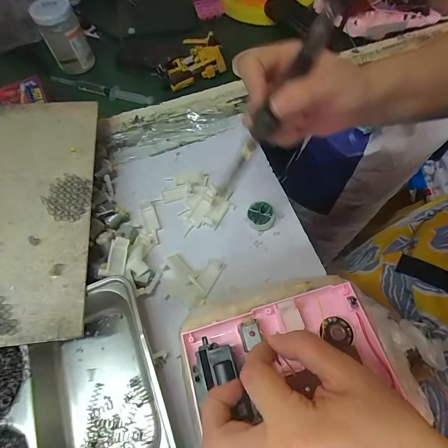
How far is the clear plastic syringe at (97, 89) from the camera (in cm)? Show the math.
Opposite edges: (54, 81), (154, 98)
Physical size ≈ 16.2 cm
Apparent size = √((154 − 54)² + (98 − 81)²) = 101 px
Focal length ≈ 300 px
Depth = focal length × physical size / apparent size = 300 × 16.2 / 101 = 48.1 cm
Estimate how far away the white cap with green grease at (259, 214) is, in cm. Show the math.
Opposite edges: (260, 201), (260, 232)
Physical size ≈ 3.7 cm
Apparent size = 232 − 201 = 31 px
Depth = focal length × physical size / apparent size = 300 × 3.7 / 31 = 35.8 cm
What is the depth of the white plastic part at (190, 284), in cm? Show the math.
Opposite edges: (163, 277), (219, 277)
Physical size ≈ 6.1 cm
Apparent size = 219 − 163 = 56 px
Depth = focal length × physical size / apparent size = 300 × 6.1 / 56 = 32.7 cm
